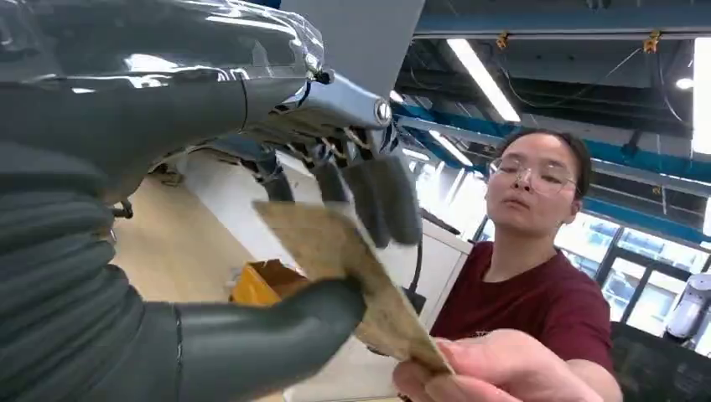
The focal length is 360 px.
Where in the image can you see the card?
(360,268)

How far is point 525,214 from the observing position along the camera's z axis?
59.2 cm

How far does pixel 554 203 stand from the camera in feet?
1.910

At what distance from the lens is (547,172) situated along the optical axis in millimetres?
581

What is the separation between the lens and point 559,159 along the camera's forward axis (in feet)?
1.887

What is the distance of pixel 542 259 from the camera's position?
2.034 ft
